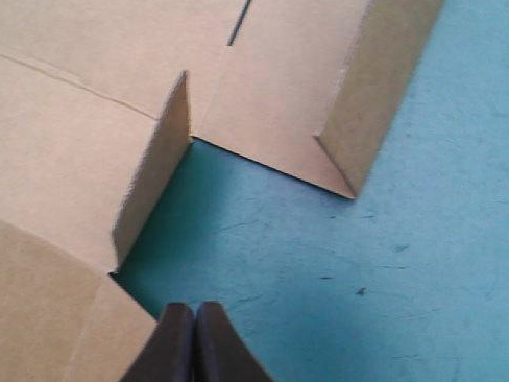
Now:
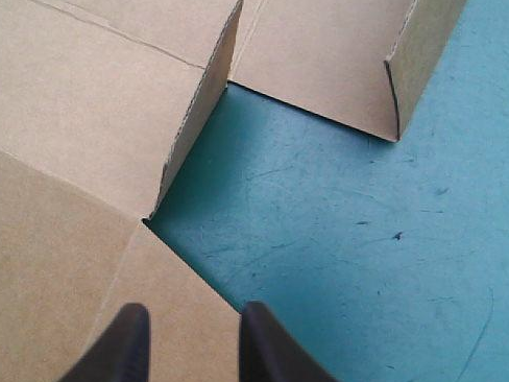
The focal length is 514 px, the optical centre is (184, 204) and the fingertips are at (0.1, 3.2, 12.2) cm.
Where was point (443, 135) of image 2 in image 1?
[402, 191]
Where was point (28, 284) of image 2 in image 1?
[1, 335]
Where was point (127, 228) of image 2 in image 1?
[94, 281]
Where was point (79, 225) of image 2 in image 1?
[49, 278]
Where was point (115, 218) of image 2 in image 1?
[82, 272]
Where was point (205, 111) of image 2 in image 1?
[165, 168]
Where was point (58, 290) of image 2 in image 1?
[30, 342]
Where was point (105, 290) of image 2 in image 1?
[74, 343]
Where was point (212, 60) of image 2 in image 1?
[158, 127]
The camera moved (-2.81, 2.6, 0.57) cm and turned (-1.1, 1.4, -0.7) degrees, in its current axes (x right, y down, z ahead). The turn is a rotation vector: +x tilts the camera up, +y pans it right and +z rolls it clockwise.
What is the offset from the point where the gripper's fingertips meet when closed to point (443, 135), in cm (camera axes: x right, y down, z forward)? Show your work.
Match in image 1: (402, 191)
Lens distortion: small
Corrected for the turn = (402, 191) rotated by (1.1, -1.4, 0.7) degrees = (388, 184)
Parallax in x = 388 - 443 = -55 px
Pixels from centre = 388 - 184 = 204 px
Depth = (focal length · move right - pixels from centre · move ahead) / parallax = (514 · (-2.81) - 204 · 0.57) / (-55) = (-1444.34 - 116.28) / (-55) = -1560.62 / (-55) = 28.4 cm
Right of the camera = (x - centre x) · depth / focal length = (443 - 184) · 28.4 / 514 = 14.3 cm
Down from the camera = (y - centre y) · depth / focal length = (135 - 204) · 28.4 / 514 = -3.8 cm
Offset = (right, down, depth) - fingertips = (14.3, -3.8, 28.4) - (0.1, 3.2, 12.2) = (14.2, -7.0, 16.2) cm
Would the fingertips close on that exact spot? no
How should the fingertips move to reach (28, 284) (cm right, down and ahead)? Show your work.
Match in image 1: (1, 335)
Lens distortion: small
Corrected for the turn = (1, 335) rotated by (1.1, -1.4, 0.7) degrees = (-14, 323)
Parallax in x = -14 - 28 = -42 px
Pixels from centre = -14 - 184 = -198 px
Depth = (focal length · move right - pixels from centre · move ahead) / parallax = (514 · (-2.81) - (-198) · 0.57) / (-42) = (-1444.34 - (-112.86)) / (-42) = -1331.48 / (-42) = 31.7 cm
Right of the camera = (x - centre x) · depth / focal length = (28 - 184) · 31.7 / 514 = -9.6 cm
Down from the camera = (y - centre y) · depth / focal length = (284 - 204) · 31.7 / 514 = 4.9 cm
Offset = (right, down, depth) - fingertips = (-9.6, 4.9, 31.7) - (0.1, 3.2, 12.2) = (-9.7, 1.7, 19.5) cm
Would the fingertips close on that exact spot? no
